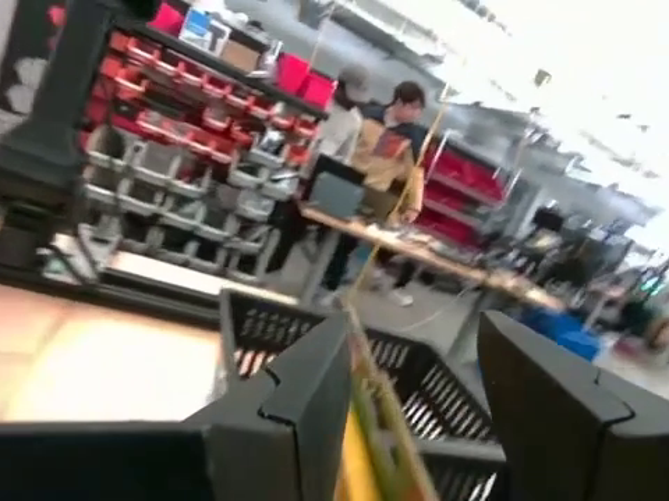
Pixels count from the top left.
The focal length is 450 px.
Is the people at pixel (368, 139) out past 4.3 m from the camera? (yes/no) no
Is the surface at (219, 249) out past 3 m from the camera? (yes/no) no
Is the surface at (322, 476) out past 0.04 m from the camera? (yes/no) yes
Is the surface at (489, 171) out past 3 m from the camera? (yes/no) yes
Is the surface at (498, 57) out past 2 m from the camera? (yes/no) yes
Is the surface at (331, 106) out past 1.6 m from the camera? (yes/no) yes
